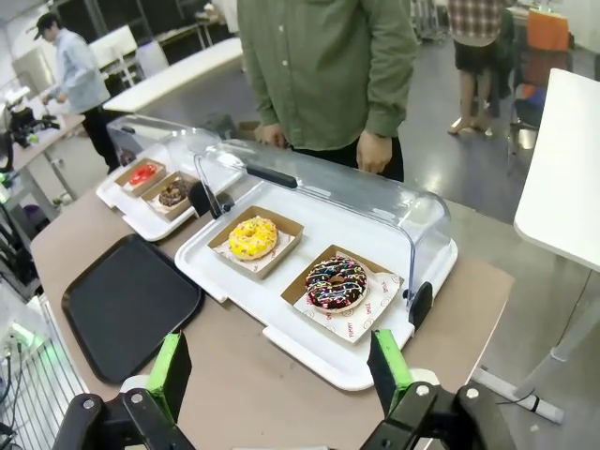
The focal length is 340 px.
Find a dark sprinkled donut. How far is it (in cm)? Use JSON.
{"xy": [336, 281], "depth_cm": 50.1}
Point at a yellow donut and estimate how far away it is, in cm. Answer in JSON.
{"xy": [253, 238], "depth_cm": 60.5}
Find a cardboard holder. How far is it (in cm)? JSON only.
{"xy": [286, 225], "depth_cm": 63.1}
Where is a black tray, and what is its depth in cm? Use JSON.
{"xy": [132, 297], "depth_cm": 61.5}
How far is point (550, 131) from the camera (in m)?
0.744
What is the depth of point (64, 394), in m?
0.600
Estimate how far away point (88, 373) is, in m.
0.500
